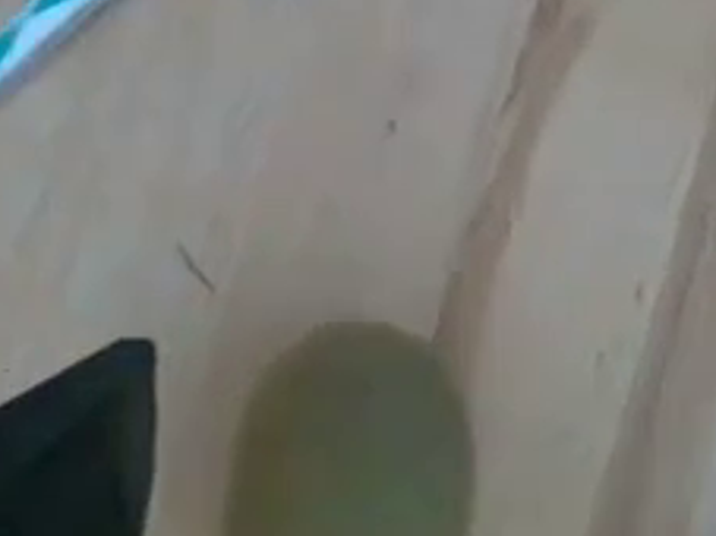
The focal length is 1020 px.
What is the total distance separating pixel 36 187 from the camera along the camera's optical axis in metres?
0.228

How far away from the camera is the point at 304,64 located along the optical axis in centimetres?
23.3

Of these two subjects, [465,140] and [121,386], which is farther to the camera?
[465,140]

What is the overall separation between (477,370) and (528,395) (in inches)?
0.51

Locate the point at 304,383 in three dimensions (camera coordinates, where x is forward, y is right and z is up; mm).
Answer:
(230, -12, -25)

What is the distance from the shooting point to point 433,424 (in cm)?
23.0

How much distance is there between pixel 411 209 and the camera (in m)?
0.233

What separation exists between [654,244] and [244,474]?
4.22 inches

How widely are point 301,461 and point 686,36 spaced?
0.439ft

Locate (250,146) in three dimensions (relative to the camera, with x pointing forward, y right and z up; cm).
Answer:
(23.1, -2.4, 2.8)

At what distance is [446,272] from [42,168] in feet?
0.307

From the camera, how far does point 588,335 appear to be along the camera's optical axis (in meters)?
0.235

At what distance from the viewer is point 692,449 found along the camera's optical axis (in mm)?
236

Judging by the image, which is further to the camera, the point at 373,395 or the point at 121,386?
the point at 373,395

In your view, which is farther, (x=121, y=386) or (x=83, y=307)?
(x=83, y=307)

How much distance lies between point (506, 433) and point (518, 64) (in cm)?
8.5

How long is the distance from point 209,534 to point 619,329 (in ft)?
0.337

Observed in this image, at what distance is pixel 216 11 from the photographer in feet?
0.761

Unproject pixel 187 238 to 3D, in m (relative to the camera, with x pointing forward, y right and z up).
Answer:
(0.230, -0.038, 0.007)

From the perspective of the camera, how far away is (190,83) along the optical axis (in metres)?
0.231

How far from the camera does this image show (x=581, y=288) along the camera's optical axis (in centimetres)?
23.6
